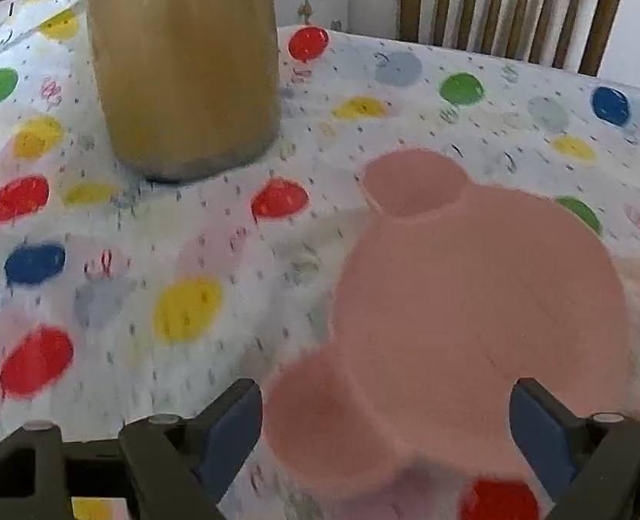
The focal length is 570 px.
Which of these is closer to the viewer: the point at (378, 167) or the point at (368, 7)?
point at (378, 167)

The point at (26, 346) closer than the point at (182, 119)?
Yes.

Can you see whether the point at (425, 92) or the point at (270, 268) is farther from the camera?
point at (425, 92)

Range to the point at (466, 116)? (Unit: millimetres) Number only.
469

